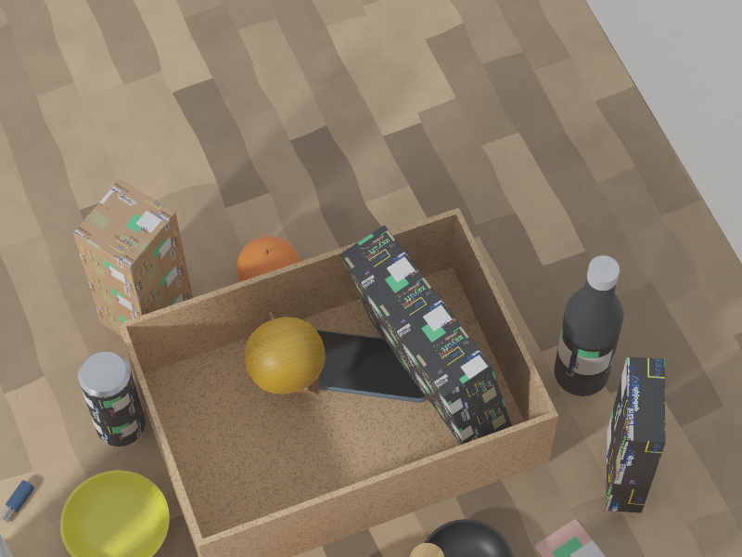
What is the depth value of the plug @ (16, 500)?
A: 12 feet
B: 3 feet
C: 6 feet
C
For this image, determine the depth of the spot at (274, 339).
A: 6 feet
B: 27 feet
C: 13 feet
A
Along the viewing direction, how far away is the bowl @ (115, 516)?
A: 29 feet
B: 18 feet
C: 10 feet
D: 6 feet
D
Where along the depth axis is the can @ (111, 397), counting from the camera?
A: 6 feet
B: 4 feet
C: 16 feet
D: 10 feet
A
